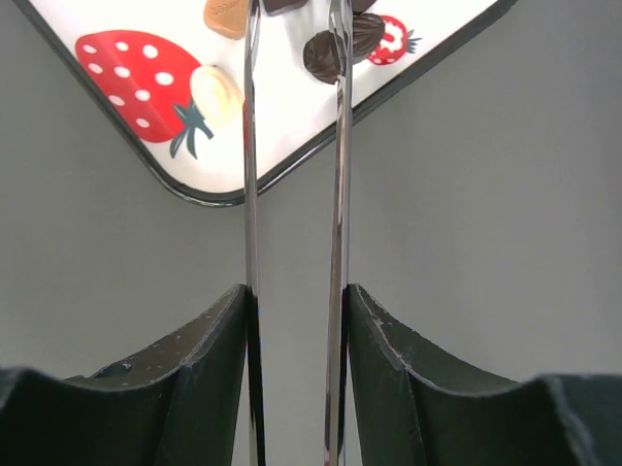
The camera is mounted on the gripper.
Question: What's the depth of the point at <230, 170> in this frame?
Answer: 9.6 inches

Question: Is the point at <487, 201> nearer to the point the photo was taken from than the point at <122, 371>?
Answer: No

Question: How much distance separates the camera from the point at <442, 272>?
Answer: 10.9 inches

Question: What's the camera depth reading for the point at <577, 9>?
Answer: 10.5 inches

